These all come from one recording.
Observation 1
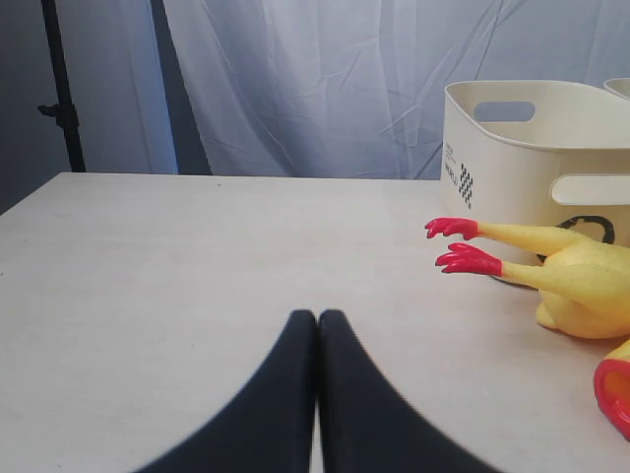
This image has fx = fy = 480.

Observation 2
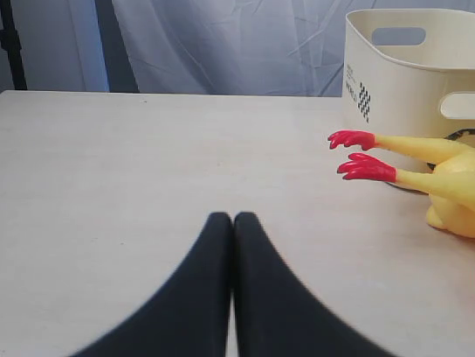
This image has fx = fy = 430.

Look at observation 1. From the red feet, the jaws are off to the left as seen in the photo.
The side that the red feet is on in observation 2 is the right.
